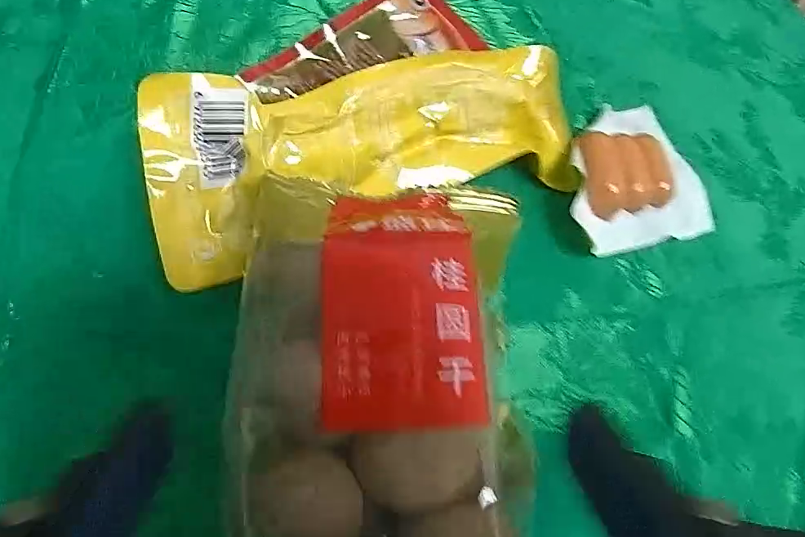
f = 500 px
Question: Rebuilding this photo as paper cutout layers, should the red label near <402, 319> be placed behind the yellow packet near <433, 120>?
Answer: no

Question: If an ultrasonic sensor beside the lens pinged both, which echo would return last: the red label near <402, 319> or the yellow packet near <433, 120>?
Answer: the yellow packet

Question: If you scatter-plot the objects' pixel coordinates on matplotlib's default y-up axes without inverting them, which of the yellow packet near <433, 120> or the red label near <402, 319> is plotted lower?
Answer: the yellow packet

